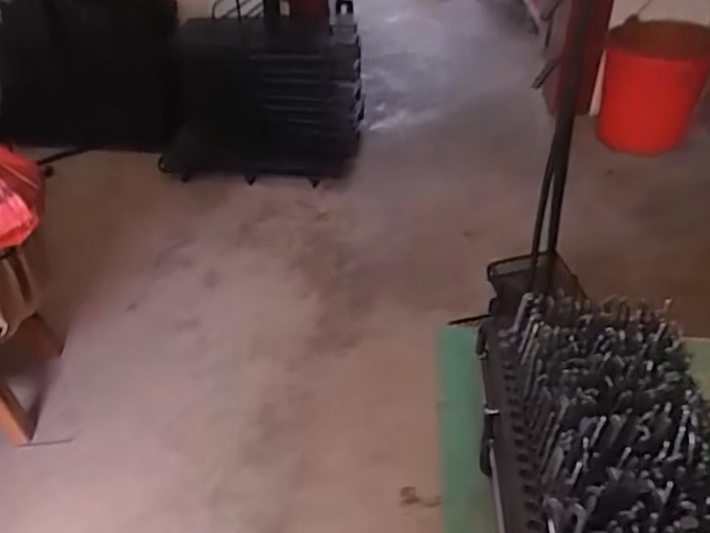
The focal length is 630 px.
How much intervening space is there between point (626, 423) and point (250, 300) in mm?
1379

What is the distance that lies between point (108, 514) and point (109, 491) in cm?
4.7

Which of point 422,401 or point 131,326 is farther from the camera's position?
point 131,326

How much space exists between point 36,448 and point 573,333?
1.234m

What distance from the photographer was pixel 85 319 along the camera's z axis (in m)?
1.626

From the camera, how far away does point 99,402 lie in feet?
4.461

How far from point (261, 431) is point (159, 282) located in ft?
2.297

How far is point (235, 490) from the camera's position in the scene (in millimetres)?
1232

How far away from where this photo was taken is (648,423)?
385mm

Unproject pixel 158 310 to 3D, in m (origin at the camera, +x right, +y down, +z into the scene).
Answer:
(-0.529, 0.117, 1.682)

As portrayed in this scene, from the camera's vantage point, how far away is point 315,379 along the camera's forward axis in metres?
1.477

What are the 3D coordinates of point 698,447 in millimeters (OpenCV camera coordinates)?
(199, 105, 373)

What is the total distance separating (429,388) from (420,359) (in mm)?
102

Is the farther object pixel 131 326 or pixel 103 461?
pixel 131 326

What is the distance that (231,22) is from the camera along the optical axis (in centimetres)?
230.5

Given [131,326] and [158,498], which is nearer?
[158,498]

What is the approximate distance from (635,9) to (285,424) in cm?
198.6

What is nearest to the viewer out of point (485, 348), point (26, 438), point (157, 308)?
point (485, 348)

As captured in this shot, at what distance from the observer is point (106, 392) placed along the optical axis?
138.4 centimetres

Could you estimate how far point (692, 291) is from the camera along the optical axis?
1751 millimetres

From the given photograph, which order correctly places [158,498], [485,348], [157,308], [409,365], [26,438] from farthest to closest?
1. [157,308]
2. [409,365]
3. [26,438]
4. [158,498]
5. [485,348]

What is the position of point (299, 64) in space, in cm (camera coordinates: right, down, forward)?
(-18.0, -65.3, 203.6)

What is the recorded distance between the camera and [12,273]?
126.3cm
